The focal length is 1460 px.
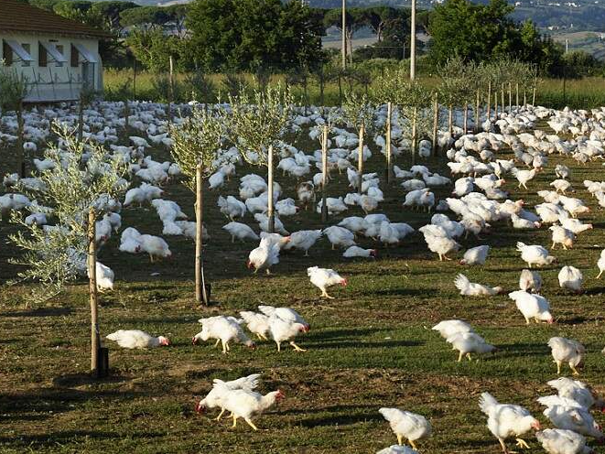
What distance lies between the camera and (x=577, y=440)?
52.0ft

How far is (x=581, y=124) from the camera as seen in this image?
7115cm

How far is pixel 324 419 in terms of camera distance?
18402mm

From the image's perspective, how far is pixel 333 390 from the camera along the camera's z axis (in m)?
19.9

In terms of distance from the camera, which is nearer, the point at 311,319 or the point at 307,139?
the point at 311,319

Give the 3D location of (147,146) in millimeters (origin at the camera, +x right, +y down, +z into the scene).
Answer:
(-5905, -3099, 58576)

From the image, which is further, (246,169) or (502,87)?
(502,87)

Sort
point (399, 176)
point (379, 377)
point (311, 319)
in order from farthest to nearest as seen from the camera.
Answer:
point (399, 176) > point (311, 319) > point (379, 377)

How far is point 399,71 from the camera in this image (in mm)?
54916

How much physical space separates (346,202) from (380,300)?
12.2m

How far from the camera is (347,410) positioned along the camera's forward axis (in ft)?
61.8

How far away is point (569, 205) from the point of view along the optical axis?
121ft

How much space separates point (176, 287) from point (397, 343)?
6.17 metres

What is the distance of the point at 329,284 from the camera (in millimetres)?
27289

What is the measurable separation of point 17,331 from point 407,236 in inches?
511

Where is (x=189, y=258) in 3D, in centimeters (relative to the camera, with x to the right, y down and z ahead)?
(-233, 67, 3152)

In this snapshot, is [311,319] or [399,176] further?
[399,176]

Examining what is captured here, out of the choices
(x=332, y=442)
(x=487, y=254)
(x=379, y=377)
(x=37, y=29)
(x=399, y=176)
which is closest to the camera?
(x=332, y=442)

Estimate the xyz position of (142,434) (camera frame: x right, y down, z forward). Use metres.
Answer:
(-1.87, 2.46, 17.77)

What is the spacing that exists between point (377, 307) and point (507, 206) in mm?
11182

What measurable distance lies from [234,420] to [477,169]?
31645 mm

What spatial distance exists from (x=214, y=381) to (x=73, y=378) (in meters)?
2.35

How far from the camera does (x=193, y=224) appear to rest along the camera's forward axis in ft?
114
